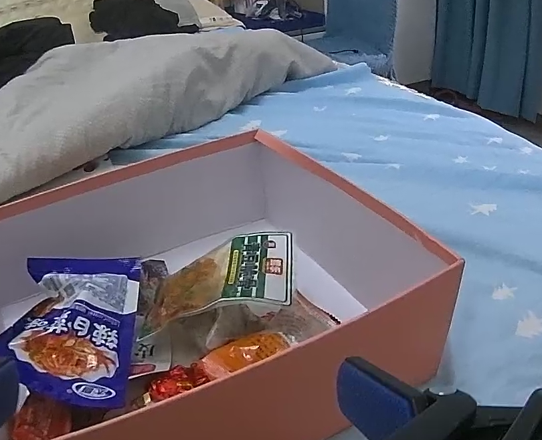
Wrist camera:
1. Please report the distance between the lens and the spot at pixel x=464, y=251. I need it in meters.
0.522 m
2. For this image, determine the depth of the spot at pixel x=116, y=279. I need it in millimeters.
440 mm
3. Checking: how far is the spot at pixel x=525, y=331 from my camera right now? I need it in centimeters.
41.9 cm
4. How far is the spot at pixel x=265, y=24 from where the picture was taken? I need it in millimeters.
1848 mm
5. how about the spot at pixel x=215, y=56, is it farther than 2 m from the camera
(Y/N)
N
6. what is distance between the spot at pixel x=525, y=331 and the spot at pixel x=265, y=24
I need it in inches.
66.4 in
